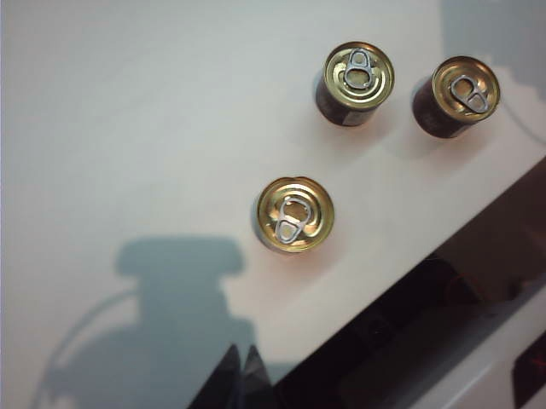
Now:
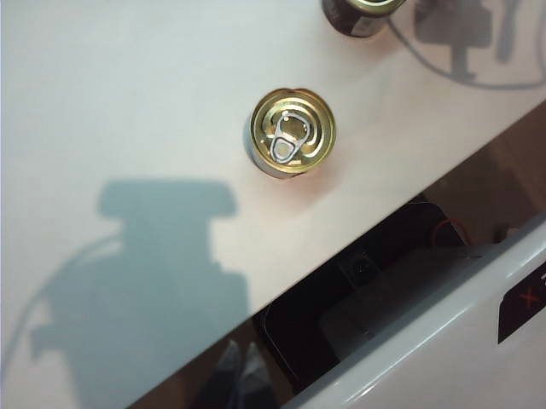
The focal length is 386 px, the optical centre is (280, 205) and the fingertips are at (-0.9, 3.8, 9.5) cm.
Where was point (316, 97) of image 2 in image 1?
[315, 184]
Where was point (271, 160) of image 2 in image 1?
[277, 241]
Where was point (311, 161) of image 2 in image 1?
[313, 240]
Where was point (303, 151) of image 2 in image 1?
[305, 231]
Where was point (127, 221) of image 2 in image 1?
[142, 279]
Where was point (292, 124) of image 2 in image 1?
[294, 208]
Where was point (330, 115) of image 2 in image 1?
[329, 199]
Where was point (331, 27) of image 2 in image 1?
[324, 118]
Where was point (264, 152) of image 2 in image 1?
[270, 235]
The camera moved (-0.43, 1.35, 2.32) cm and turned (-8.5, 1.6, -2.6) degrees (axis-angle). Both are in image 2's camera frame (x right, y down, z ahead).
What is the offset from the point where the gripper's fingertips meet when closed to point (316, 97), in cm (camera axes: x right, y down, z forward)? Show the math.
In image 1: (315, 184)
Lens distortion: small
Without the rotation = (315, 184) rotated by (8.5, -1.6, 2.6) degrees = (307, 127)
Disparity in y = 127 − 97 = 30 px
Pixels from centre = 127 − 205 = -78 px
Depth = (focal length × move down − pixels from centre × move ahead) ÷ disparity = (386 × 1.35 − (-78) × 2.32) ÷ 30 = (521.1 − (-180.96)) ÷ 30 = 702.06 ÷ 30 = 23.4 cm
Right of the camera = (x − centre x) × depth ÷ focal length = (316 − 280) × 23.4 ÷ 386 = 2.2 cm
Down from the camera = (y − centre y) × depth ÷ focal length = (97 − 205) × 23.4 ÷ 386 = -6.5 cm
Offset = (right, down, depth) − fingertips = (2.2, -6.5, 23.4) − (-0.9, 3.8, 9.5) = (3.1, -10.3, 13.9) cm
Between the fingers? no
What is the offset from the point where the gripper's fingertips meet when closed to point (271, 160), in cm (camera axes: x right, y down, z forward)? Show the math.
In image 1: (277, 241)
Lens distortion: small
Without the rotation = (277, 241) rotated by (8.5, -1.6, 2.6) degrees = (266, 183)
Disparity in y = 183 − 160 = 23 px
Pixels from centre = 183 − 205 = -22 px
Depth = (focal length × move down − pixels from centre × move ahead) ÷ disparity = (386 × 1.35 − (-22) × 2.32) ÷ 23 = (521.1 − (-51.04)) ÷ 23 = 572.14 ÷ 23 = 24.9 cm
Right of the camera = (x − centre x) × depth ÷ focal length = (271 − 280) × 24.9 ÷ 386 = -0.6 cm
Down from the camera = (y − centre y) × depth ÷ focal length = (160 − 205) × 24.9 ÷ 386 = -2.9 cm
Offset = (right, down, depth) − fingertips = (-0.6, -2.9, 24.9) − (-0.9, 3.8, 9.5) = (0.3, -6.7, 15.4) cm
Between the fingers? no
